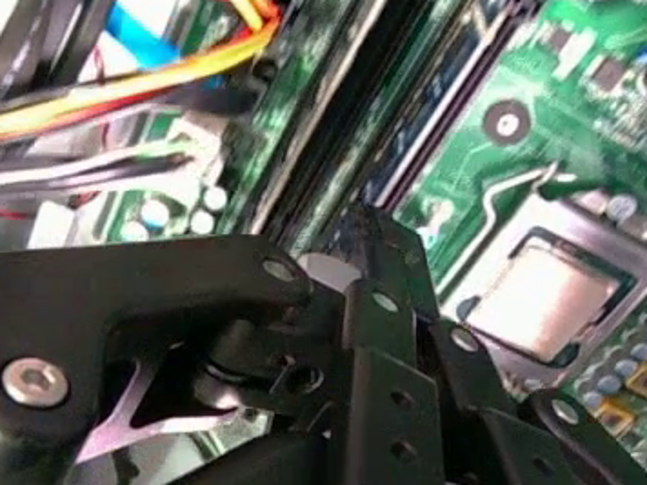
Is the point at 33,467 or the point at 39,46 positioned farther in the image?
the point at 39,46

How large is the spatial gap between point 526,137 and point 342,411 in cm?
11.9

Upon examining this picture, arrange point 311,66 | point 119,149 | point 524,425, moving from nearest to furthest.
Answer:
point 524,425 < point 119,149 < point 311,66

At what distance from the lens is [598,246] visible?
0.194m

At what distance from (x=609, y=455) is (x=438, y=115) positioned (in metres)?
0.098

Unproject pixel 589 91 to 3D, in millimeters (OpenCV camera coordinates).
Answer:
(65, -37, 179)

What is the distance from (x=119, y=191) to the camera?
212 mm

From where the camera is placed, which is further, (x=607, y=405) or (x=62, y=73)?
(x=607, y=405)

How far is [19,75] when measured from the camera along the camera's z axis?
0.136 m

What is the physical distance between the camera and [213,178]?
176 millimetres

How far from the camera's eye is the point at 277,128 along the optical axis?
191mm

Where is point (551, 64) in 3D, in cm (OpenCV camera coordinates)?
(5.5, -4.3, 17.7)

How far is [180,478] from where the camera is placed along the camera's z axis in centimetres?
7.6

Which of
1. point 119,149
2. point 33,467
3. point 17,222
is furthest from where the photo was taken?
point 17,222

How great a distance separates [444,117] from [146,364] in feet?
0.361

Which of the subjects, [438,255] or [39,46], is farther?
[438,255]

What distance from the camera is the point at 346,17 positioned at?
0.562 feet

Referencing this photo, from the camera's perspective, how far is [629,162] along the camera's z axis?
187 millimetres

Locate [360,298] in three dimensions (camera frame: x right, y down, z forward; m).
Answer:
(0.006, 0.010, 0.123)

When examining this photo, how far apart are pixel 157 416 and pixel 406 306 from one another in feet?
0.158

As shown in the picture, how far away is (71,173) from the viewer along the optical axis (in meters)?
0.152

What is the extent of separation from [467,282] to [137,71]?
0.357 ft

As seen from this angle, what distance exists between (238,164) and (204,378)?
0.307 feet
